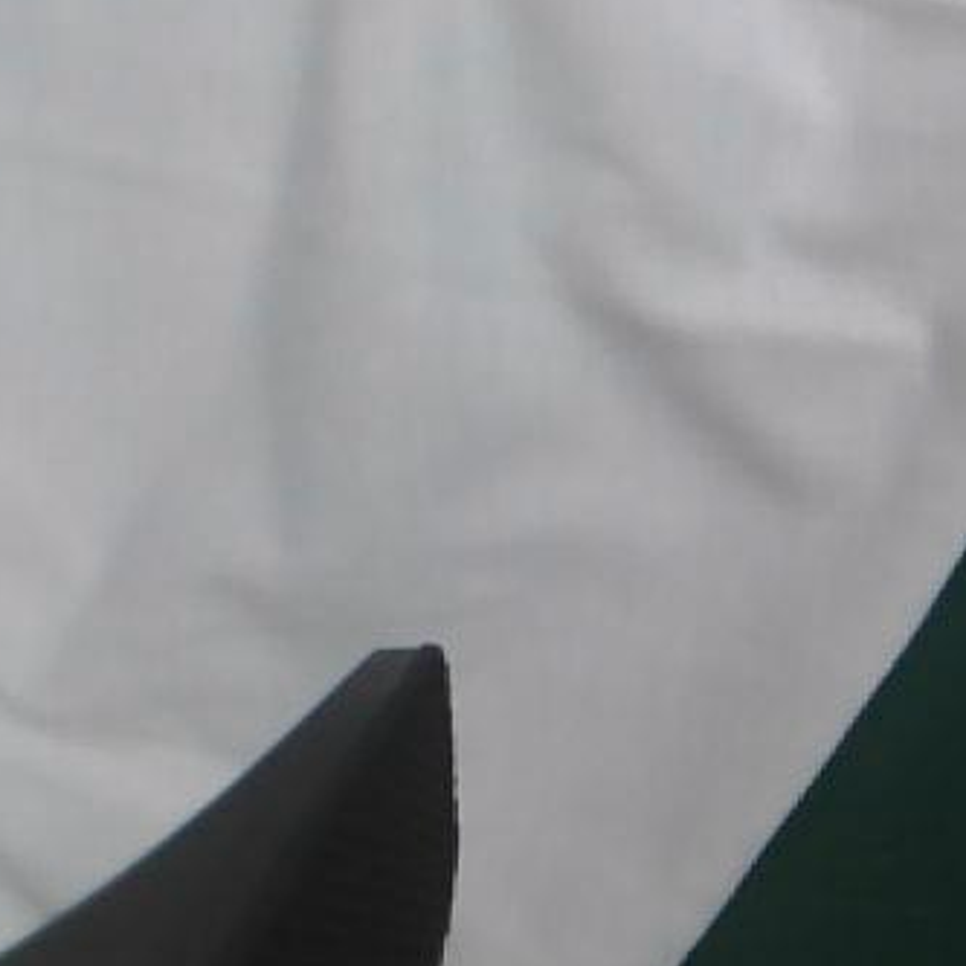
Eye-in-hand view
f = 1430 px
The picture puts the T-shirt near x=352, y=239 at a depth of 21.3cm.
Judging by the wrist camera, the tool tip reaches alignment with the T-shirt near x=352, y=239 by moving up.
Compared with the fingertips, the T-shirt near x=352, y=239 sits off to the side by 5.2cm to the left.
